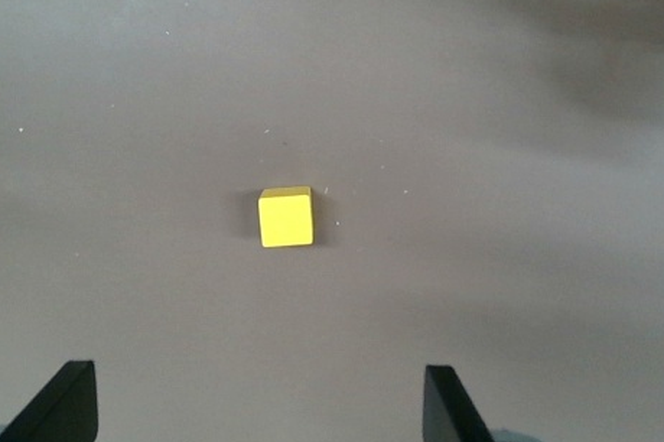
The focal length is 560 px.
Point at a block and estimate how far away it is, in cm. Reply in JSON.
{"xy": [285, 208], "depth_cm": 54.3}
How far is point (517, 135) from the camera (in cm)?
56.1
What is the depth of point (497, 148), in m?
0.565
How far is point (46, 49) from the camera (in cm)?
58.4
